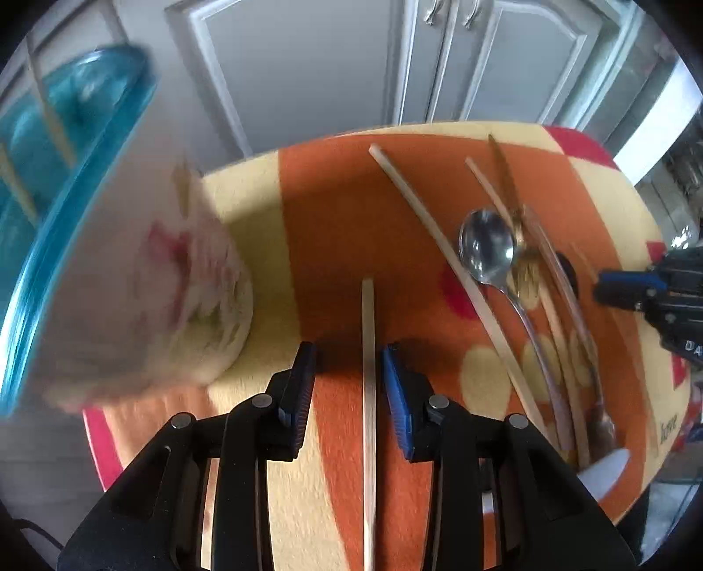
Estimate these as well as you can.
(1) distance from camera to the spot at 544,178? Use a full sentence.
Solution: In this image, the depth of the spot at 544,178 is roughly 6 in.
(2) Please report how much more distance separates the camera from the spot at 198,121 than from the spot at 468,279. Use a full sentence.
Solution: From the camera, the spot at 198,121 is more distant than the spot at 468,279 by 7 in.
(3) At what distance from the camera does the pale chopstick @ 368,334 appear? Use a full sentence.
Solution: Along the camera's viewing axis, the pale chopstick @ 368,334 is 5 in out.
